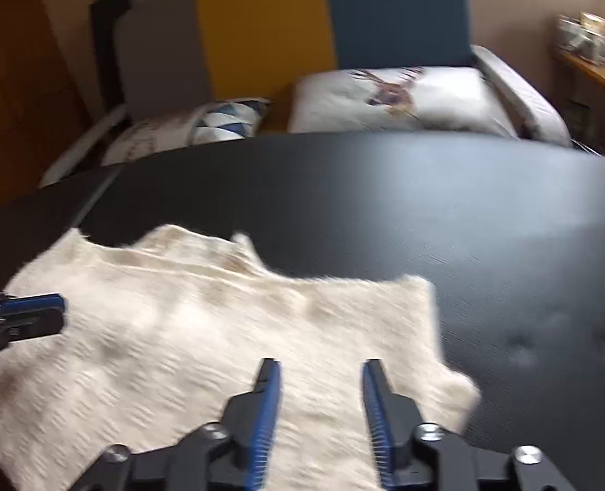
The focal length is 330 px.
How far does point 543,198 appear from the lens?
299 millimetres

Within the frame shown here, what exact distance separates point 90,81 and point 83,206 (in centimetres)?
115.0

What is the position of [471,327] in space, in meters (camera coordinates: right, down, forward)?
(0.126, 0.059, 0.220)

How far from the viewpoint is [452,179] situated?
34.2 cm

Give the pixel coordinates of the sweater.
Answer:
(190, 349)

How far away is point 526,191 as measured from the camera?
1.018 feet

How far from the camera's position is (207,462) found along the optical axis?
6.5 centimetres

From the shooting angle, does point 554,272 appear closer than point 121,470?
No

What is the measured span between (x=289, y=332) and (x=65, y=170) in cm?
93.9

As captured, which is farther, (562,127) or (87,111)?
(87,111)

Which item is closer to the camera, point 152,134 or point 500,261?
point 500,261

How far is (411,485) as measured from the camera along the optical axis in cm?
6.1

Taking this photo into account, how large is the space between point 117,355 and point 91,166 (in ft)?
3.03

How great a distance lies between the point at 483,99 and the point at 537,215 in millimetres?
487

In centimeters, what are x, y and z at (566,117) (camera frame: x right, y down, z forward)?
(96.0, -51.2, 88.4)

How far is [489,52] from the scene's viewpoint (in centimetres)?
74.5

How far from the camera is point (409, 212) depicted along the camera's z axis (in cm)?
31.4

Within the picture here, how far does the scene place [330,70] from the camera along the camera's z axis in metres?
0.83
